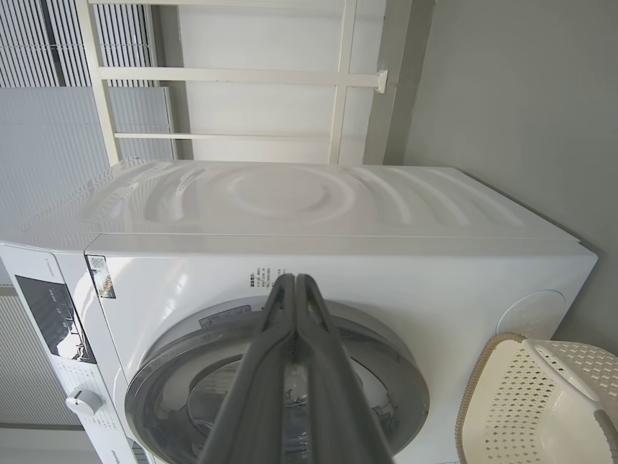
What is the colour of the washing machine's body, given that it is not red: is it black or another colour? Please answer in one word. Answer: White
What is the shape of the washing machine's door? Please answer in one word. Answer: Round
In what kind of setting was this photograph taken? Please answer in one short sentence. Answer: It appears to be a laundry area or balcony with a metal railing.
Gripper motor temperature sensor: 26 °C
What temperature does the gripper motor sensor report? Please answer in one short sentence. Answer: The gripper motor temperature sensor reports 26 °C.
how far is it the spot at (217, 249) to the knob at (83, 401)
Tell me briefly. Answer: It's about 0.320 metres.
Find the real distance, not the image one, between the spot at (8, 325) and the spot at (141, 369). Tell me briefly. Answer: It's about 1.457 metres.
